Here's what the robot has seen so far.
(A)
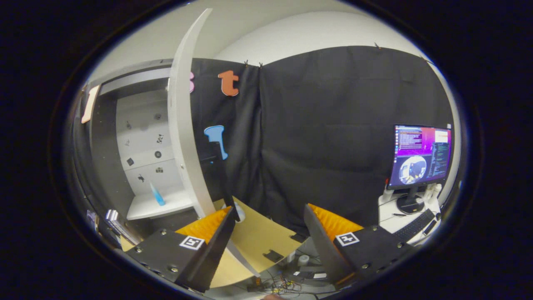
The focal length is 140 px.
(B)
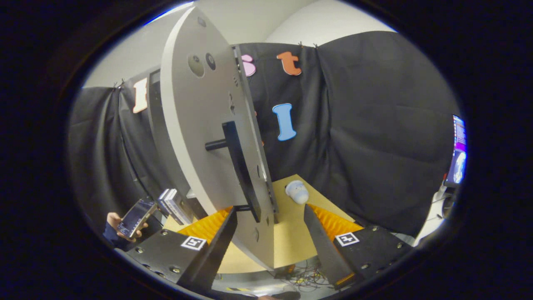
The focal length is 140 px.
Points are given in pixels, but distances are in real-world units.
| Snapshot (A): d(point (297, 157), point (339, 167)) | 363 mm. |
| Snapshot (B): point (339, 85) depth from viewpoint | 898 mm. |
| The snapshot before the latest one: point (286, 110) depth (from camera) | 1088 mm. |
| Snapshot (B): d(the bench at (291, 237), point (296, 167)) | 804 mm. |
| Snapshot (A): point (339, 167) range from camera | 892 mm. |
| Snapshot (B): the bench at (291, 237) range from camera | 536 mm. |
